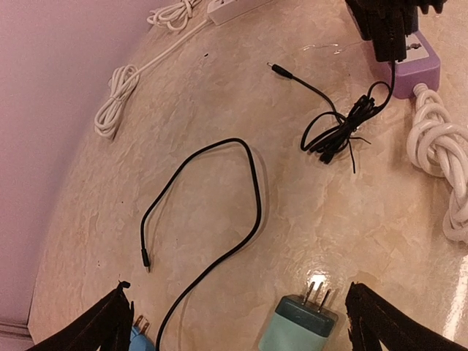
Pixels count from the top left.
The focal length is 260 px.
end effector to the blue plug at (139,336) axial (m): 0.06
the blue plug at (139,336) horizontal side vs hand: left
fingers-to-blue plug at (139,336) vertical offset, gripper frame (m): 0.16 down
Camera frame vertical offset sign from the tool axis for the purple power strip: up
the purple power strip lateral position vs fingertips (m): 0.15 right
